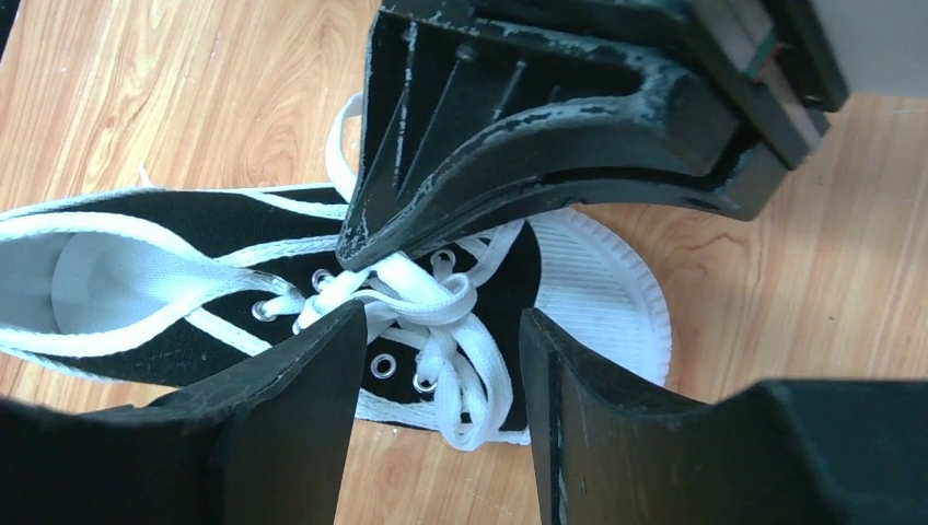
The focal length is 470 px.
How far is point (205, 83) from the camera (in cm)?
22.9
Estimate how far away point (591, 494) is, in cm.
6.6
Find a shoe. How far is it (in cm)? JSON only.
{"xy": [165, 279], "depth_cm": 17.0}
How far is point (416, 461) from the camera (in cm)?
20.0
